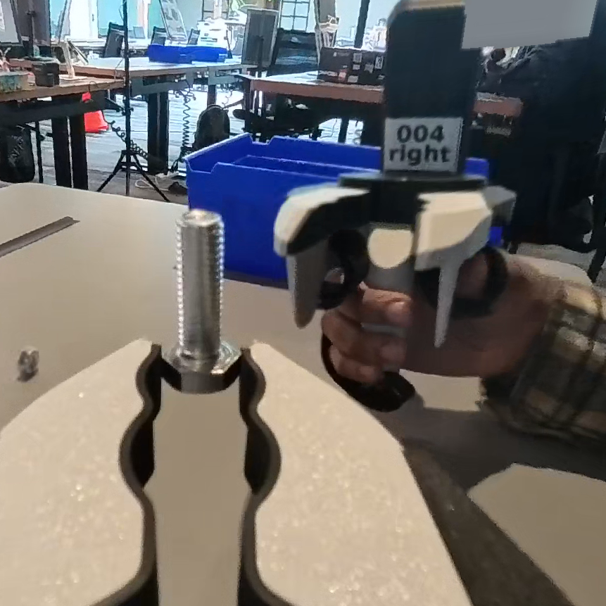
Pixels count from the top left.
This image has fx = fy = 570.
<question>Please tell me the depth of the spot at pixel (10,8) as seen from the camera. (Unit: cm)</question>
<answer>Approximately 325.9 centimeters</answer>
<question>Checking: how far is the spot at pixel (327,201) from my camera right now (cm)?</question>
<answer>Approximately 24.8 centimeters</answer>
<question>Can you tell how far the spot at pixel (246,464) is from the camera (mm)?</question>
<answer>Approximately 108 millimeters</answer>
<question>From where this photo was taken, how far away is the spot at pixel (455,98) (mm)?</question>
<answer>Approximately 323 millimeters</answer>
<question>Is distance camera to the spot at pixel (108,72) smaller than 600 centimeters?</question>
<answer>Yes</answer>
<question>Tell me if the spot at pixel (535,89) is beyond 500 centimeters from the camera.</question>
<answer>No</answer>
